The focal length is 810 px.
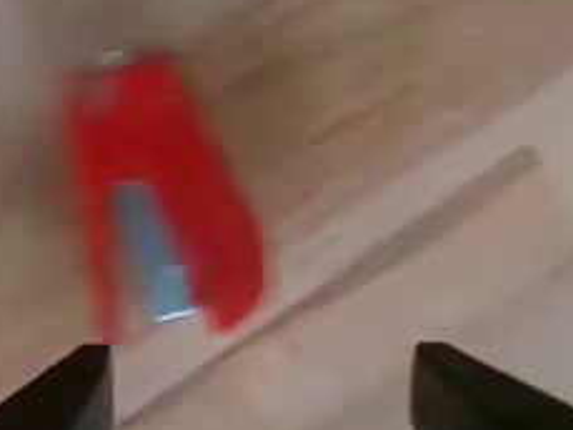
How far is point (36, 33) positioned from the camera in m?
0.11

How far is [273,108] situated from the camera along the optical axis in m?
0.12

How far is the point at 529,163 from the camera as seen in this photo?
13.6cm

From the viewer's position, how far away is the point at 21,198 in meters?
0.12

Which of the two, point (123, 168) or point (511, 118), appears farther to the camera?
point (511, 118)

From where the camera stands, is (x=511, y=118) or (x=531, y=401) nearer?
(x=531, y=401)

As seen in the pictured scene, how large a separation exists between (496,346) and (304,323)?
0.04m

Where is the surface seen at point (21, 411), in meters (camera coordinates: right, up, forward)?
(-0.028, -0.020, 0.081)

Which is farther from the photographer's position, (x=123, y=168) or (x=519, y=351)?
(x=519, y=351)

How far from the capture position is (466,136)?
0.13 m

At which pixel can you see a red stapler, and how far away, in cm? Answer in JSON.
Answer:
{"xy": [158, 196], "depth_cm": 10.4}

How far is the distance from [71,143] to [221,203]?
2.5 cm

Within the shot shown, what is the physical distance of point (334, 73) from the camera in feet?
0.40

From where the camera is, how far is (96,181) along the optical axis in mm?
106

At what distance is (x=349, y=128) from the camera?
12.6cm

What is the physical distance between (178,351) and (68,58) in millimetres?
50

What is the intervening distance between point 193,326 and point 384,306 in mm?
32

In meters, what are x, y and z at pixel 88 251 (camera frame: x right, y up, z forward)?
(-0.030, -0.006, 0.121)
